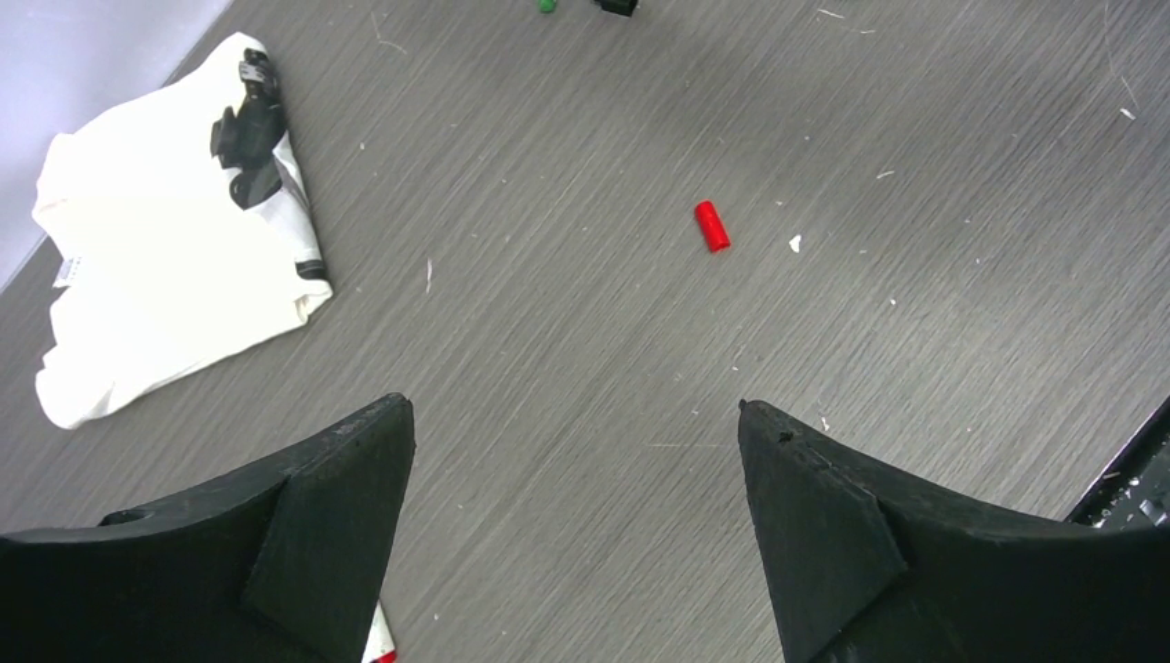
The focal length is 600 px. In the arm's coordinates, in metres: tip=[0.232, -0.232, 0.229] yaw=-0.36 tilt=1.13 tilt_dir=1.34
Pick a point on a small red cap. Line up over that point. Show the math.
Small red cap: pixel (704, 213)
Where the gripper would land: (674, 449)
Gap right in the image ~ 0.024 m
Gap up in the image ~ 0.140 m
Image right, in the arm's axes = (cos(yaw), sin(yaw)) = (cos(-0.36), sin(-0.36)) = (0.936, -0.352)
Image up, in the arm's axes = (-sin(yaw), cos(yaw)) = (0.352, 0.936)
Move = gap right * image right + gap up * image up = 0.024 * (0.936, -0.352) + 0.140 * (0.352, 0.936) = (0.072, 0.123) m
New position = tip + move = (0.232, -0.232) + (0.072, 0.123) = (0.304, -0.109) m
Length of the move = sqrt(0.072**2 + 0.123**2) = 0.143 m
Already lined up (within 0.02 m)? 0.143 >= 0.02, so no
